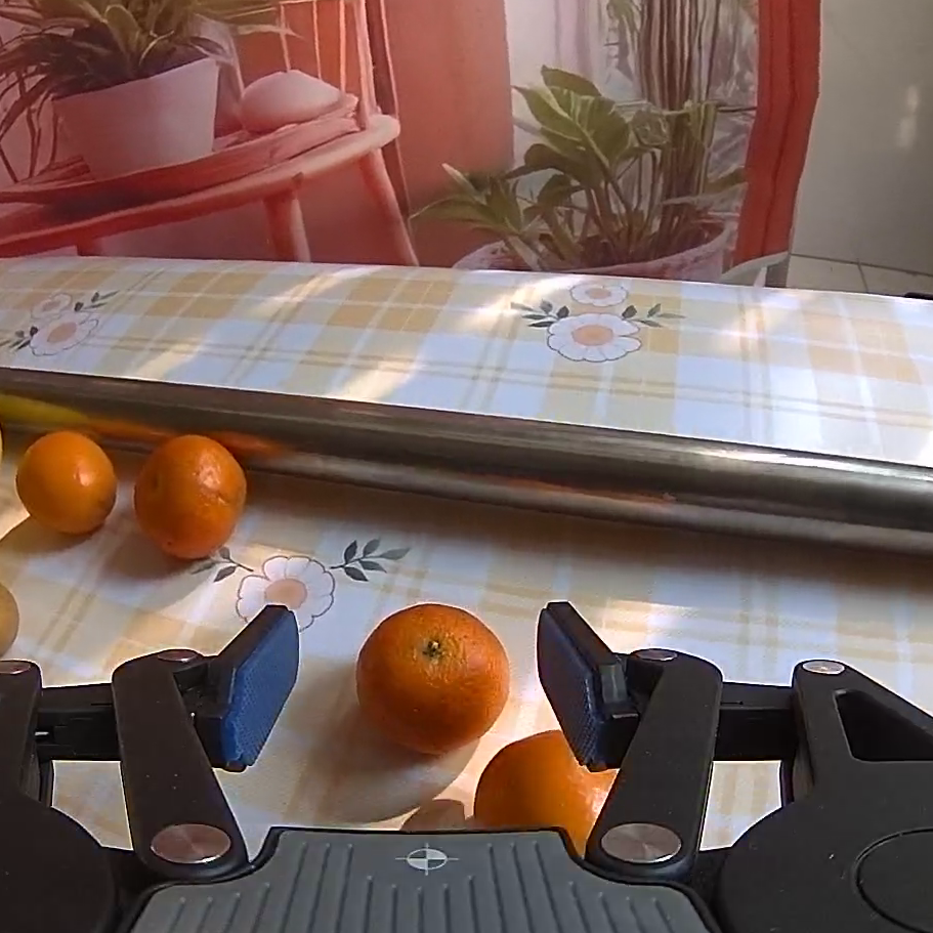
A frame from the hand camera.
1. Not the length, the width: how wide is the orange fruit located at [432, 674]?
3.7 cm.
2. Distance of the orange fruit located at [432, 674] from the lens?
17.2 cm.
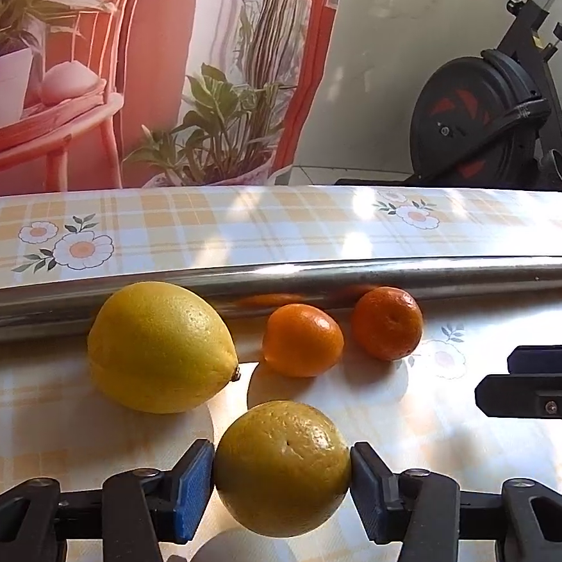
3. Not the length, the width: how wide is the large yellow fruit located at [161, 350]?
6.0 cm.
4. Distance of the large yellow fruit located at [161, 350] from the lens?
17.8 cm.
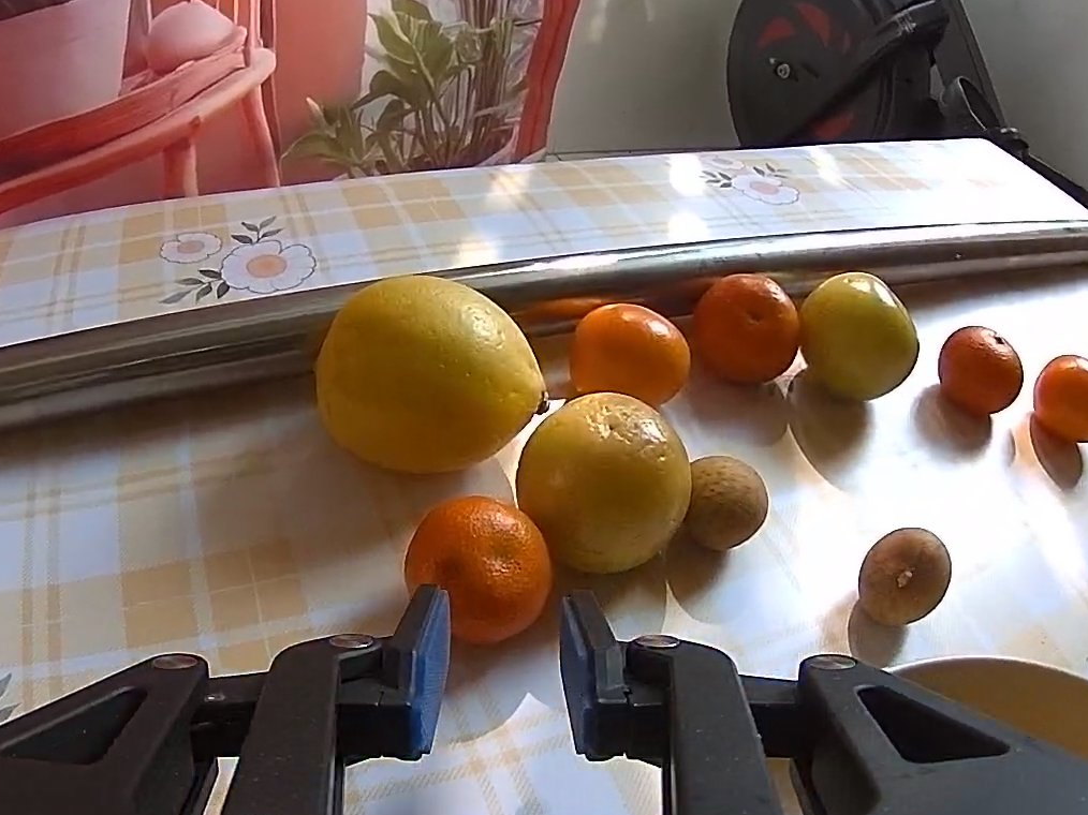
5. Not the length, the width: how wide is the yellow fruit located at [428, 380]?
5.8 cm.
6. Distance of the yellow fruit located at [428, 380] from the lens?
20.5 cm.
